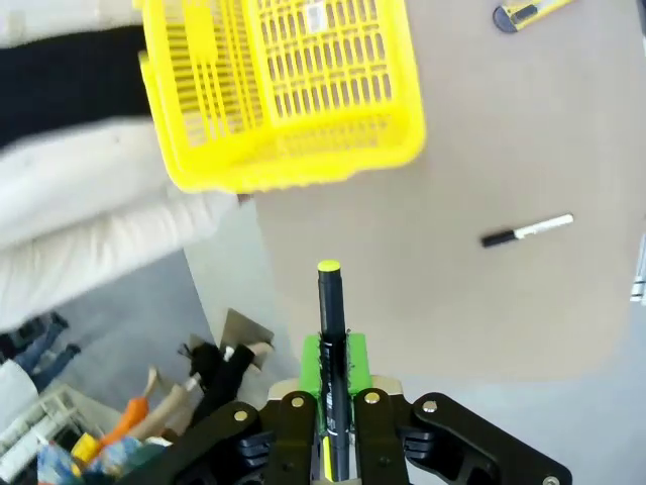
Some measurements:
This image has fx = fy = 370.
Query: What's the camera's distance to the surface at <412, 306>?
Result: 54.7 cm
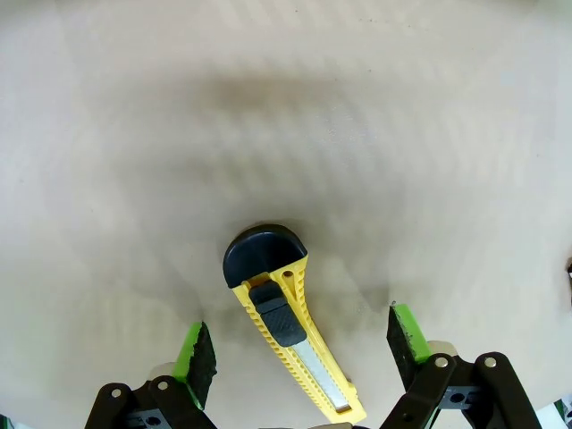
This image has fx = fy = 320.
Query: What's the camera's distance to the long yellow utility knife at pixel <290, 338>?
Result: 14.2 cm
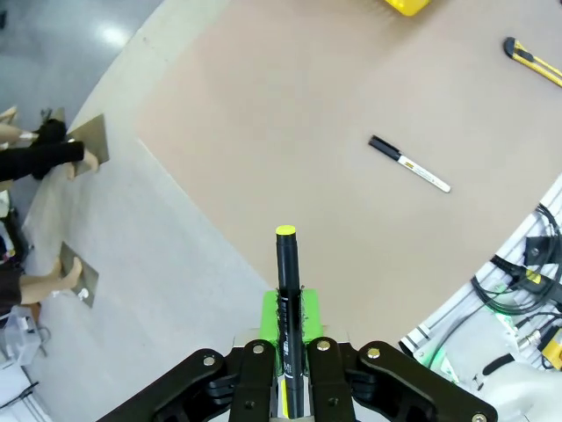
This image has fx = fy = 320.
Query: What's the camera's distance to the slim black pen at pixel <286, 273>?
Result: 13.8 cm
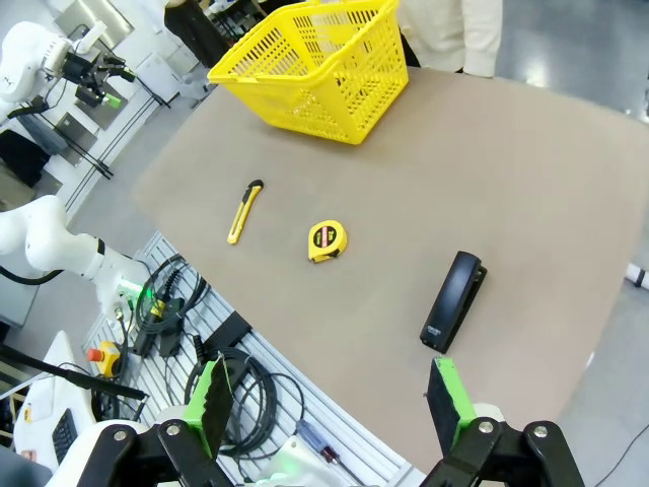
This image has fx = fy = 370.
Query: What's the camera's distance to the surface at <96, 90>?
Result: 60.3 cm
